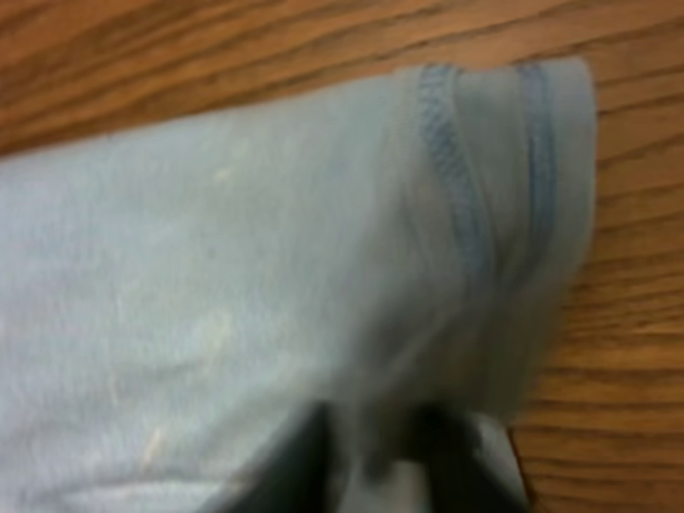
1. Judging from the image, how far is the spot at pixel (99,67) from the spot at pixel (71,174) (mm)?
35 millimetres
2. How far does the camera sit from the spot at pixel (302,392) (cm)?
13.8 centimetres
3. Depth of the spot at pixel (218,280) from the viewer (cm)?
14.1 centimetres
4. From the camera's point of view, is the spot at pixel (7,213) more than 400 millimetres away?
no
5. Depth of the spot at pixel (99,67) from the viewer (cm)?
14.9 centimetres
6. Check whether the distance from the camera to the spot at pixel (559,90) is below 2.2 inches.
no
